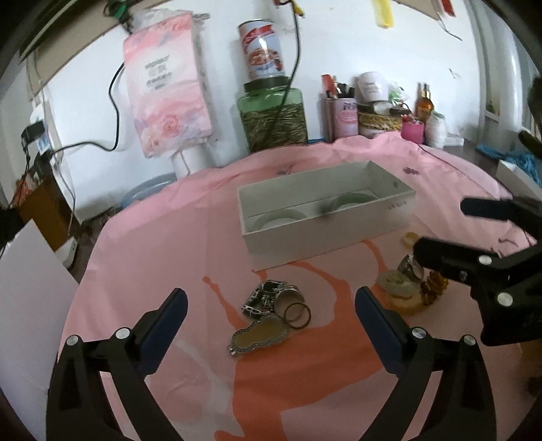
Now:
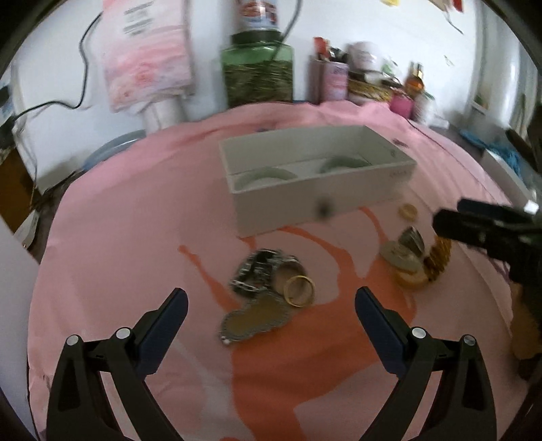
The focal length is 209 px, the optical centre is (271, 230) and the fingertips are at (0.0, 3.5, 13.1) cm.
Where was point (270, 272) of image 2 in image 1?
[274, 299]
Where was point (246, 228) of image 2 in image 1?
[259, 263]
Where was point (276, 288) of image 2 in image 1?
[278, 312]
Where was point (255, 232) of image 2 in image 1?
[267, 266]
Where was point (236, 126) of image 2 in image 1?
[257, 170]
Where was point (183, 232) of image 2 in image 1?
[206, 265]
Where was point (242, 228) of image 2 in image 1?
[256, 263]
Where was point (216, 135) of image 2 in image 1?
[240, 179]
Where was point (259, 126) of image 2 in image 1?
[278, 169]
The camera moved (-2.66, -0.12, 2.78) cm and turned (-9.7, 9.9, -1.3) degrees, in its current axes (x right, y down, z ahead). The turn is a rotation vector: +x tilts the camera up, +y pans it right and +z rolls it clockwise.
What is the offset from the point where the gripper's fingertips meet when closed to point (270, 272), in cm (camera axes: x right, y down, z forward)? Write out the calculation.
In image 1: (274, 299)
Lens distortion: small
Corrected for the turn = (274, 299) rotated by (9.7, -9.9, 1.3) degrees = (237, 262)
Parallax in x = 237 − 270 = -33 px
Pixels from centre = 237 − 271 = -34 px
Depth = (focal length × move right − pixels from centre × move ahead) ÷ parallax = (209 × (-2.66) − (-34) × 2.78) ÷ (-33) = (-555.94 − (-94.52)) ÷ (-33) = -461.42 ÷ (-33) = 14.0 cm
Right of the camera = (x − centre x) × depth ÷ focal length = (270 − 271) × 14.0 ÷ 209 = -0.1 cm
Down from the camera = (y − centre y) × depth ÷ focal length = (272 − 230) × 14.0 ÷ 209 = 2.8 cm
From the fingertips = (right, down, depth) − fingertips = (-0.1, 2.8, 14.0) − (0.0, 3.5, 13.1) = (-0.1, -0.7, 0.9) cm
Is that point where the fingertips would close? maybe
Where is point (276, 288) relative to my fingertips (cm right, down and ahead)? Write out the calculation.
In image 1: (278, 312)
Lens distortion: small
Corrected for the turn = (278, 312) rotated by (9.7, -9.9, 1.3) degrees = (241, 274)
Parallax in x = 241 − 276 = -35 px
Pixels from centre = 241 − 271 = -30 px
Depth = (focal length × move right − pixels from centre × move ahead) ÷ parallax = (209 × (-2.66) − (-30) × 2.78) ÷ (-35) = (-555.94 − (-83.4)) ÷ (-35) = -472.54 ÷ (-35) = 13.5 cm
Right of the camera ≈ 0.3 cm
Down from the camera ≈ 3.9 cm
From the fingertips = (right, down, depth) − fingertips = (0.3, 3.9, 13.5) − (0.0, 3.5, 13.1) = (0.3, 0.4, 0.4) cm
Is that point where the fingertips would close? yes
